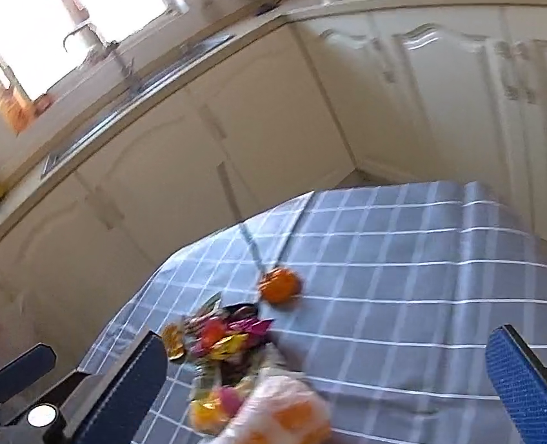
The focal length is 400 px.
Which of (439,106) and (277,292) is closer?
(277,292)

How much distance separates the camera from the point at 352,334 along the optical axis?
0.311m

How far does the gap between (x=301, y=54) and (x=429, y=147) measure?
561 millimetres

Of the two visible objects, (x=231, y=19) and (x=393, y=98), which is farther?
(x=231, y=19)

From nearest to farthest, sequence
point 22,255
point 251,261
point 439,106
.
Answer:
point 251,261 → point 439,106 → point 22,255

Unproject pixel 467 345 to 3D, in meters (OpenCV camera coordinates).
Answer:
(0.135, 0.089, 0.250)

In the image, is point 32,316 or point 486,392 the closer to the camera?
point 486,392

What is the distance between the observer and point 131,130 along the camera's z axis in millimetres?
1163

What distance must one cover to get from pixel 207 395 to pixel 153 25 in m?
1.766

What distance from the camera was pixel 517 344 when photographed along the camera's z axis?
0.090 metres

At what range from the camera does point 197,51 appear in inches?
57.29

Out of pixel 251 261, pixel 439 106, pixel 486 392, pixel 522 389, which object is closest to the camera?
pixel 522 389

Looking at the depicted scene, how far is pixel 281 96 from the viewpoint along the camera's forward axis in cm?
135.6

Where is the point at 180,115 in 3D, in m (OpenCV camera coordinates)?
(-0.302, -0.335, 1.219)

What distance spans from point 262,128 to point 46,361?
4.010 feet

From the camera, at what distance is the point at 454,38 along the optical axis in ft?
2.518

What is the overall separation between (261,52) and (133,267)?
2.771 ft

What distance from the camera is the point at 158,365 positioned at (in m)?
0.110

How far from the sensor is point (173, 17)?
1.641 metres

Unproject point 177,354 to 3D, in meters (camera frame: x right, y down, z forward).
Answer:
(-0.102, 0.135, 0.388)

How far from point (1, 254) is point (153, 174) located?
0.584 metres

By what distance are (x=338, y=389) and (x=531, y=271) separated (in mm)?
176

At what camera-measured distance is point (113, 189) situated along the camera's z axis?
3.916 ft
